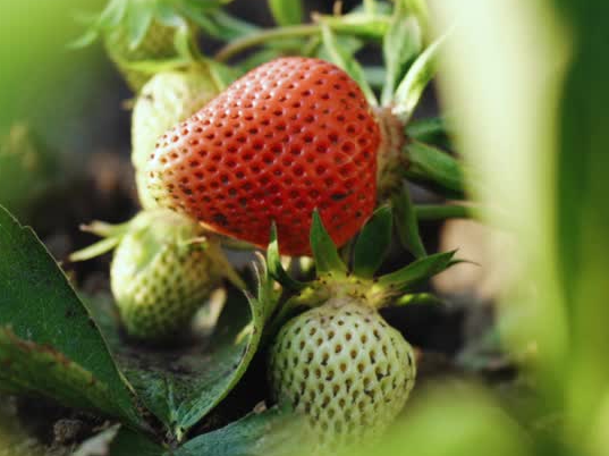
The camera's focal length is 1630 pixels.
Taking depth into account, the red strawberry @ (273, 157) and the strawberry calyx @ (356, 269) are 2 cm apart.
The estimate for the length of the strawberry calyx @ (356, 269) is 3 cm.
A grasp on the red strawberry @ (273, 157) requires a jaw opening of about 3 cm.
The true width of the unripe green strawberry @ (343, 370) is 2 cm.
